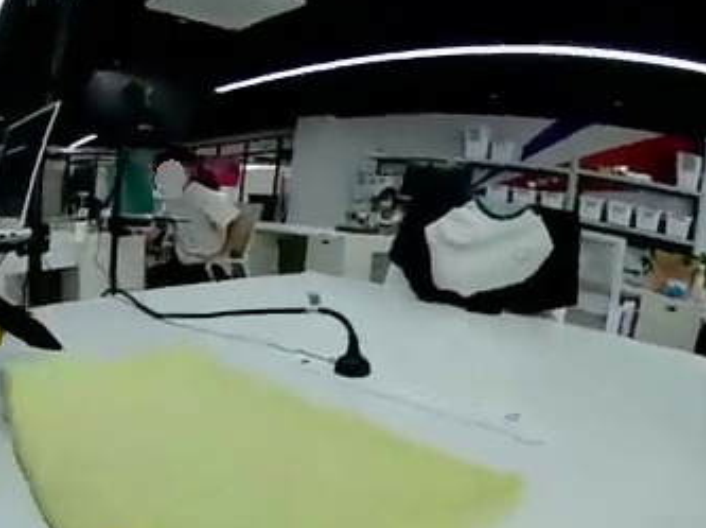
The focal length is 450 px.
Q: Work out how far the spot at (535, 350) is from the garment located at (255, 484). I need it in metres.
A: Looks like 0.498 metres.
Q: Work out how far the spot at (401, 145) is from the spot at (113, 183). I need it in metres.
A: Looks like 4.375 metres.
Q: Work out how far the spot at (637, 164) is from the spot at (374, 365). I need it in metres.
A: Looks like 5.084 metres.
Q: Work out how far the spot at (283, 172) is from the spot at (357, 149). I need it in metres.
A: Looks like 1.119 metres.
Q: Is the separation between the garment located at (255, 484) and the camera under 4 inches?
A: No
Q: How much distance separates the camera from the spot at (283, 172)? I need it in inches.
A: Its depth is about 247.3 inches.
